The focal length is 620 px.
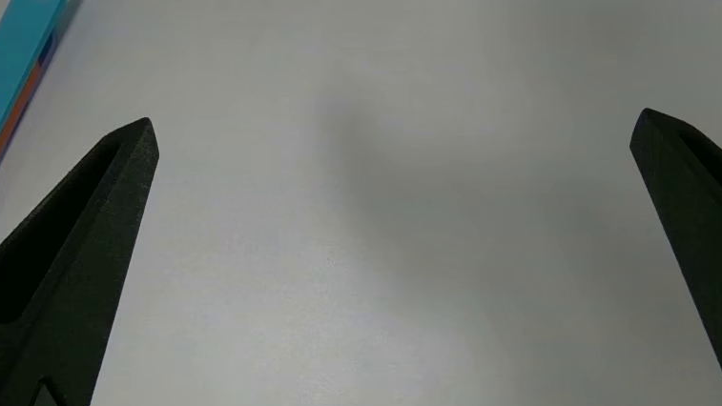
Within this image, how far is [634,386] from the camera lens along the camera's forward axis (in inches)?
8.42

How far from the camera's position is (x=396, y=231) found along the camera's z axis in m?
0.226

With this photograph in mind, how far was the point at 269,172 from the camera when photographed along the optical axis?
232 mm

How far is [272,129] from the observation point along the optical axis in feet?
0.764

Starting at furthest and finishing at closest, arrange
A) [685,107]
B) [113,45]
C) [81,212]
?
[113,45] > [685,107] > [81,212]

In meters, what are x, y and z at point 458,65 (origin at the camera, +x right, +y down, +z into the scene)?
(0.035, -0.051, 0.226)

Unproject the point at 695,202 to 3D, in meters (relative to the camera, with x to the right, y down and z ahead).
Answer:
(0.054, 0.000, 0.101)

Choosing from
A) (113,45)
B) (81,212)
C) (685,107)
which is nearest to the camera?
(81,212)

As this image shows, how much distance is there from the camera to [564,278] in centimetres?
21.8

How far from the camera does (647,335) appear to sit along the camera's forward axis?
0.703ft

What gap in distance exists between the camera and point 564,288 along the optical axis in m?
0.218

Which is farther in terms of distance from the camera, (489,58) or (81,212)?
(489,58)

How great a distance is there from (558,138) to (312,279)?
0.102 metres

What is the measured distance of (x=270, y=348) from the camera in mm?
229

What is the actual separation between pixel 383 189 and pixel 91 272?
0.472ft

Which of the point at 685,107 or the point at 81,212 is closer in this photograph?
the point at 81,212

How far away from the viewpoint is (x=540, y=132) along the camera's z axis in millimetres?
222

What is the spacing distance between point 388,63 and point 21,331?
17.6cm

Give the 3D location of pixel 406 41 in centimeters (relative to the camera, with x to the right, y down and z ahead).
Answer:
(1.7, -6.0, 22.9)

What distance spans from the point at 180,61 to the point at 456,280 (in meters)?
0.134

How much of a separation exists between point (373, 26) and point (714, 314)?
16.5cm

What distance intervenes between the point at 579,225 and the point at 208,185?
0.135 meters
